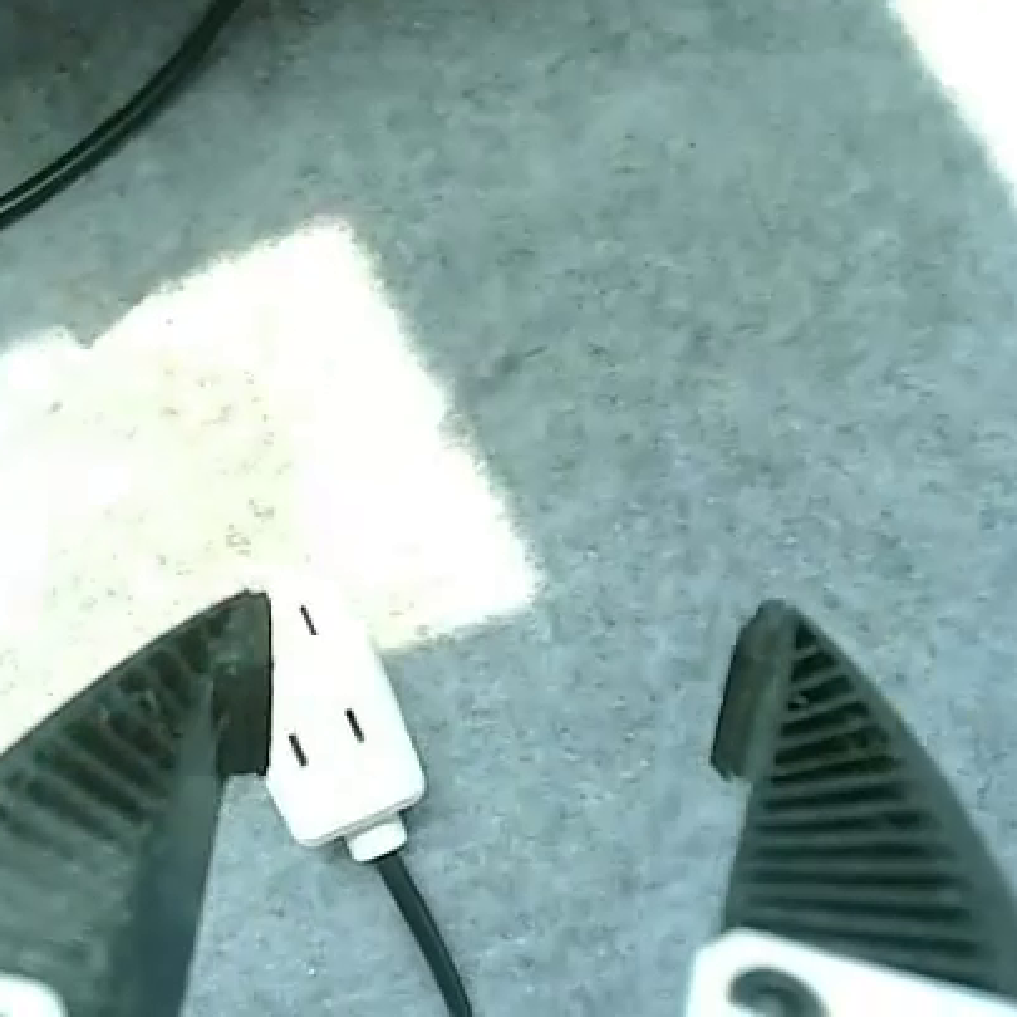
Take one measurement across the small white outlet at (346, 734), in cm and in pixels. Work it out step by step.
True span ≈ 4.3 cm
Edge pixels: (342, 836), (352, 618)
Apparent span = √((352 − 342)² + (836 − 618)²) = 218 px
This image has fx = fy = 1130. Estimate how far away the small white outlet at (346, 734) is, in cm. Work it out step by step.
Depth = focal length × true span / apparent span = 1130 × 4.3 / 218 = 22.3 cm
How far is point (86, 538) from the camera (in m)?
0.247
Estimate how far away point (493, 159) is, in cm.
25.9
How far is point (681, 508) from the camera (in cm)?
24.5
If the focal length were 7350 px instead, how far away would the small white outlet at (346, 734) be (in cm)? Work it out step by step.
Depth = focal length × true span / apparent span = 7350 × 4.3 / 218 = 145.0 cm
